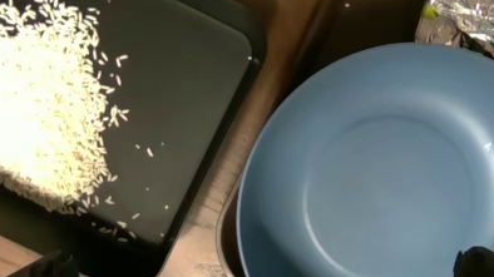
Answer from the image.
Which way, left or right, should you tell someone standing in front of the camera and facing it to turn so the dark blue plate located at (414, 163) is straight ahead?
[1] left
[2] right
[1]
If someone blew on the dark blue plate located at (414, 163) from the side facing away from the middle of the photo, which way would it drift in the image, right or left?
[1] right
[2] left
[2]
